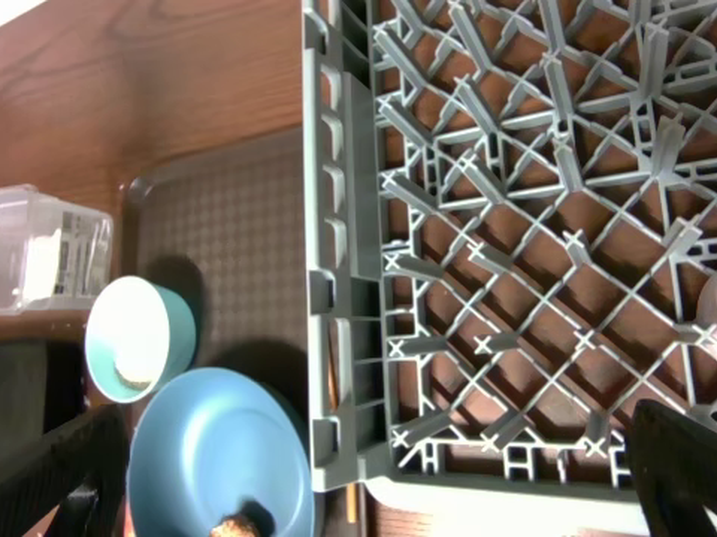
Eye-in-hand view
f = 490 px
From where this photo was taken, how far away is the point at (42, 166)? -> That's 0.671 m.
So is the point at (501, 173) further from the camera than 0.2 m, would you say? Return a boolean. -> true
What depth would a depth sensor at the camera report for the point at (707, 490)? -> Depth: 0.069 m.
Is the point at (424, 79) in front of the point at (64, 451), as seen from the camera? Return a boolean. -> false
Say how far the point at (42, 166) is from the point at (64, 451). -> I get 0.726 m.
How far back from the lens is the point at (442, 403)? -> Its depth is about 0.363 m.
